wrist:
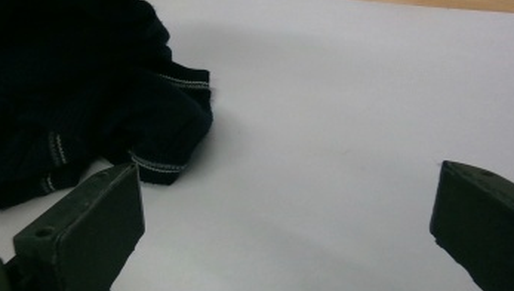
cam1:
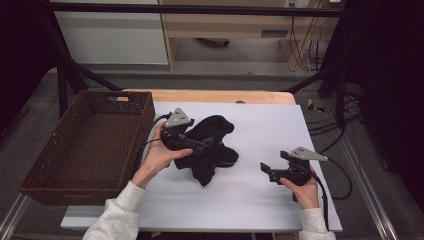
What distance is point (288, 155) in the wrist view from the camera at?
21.5 cm
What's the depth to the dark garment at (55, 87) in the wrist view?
18.5 cm
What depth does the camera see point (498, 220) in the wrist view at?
6.5 cm
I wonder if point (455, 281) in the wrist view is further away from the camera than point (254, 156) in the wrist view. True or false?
false
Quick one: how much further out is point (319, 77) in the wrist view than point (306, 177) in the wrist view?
7.2 cm
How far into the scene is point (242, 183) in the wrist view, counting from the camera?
20.4 cm
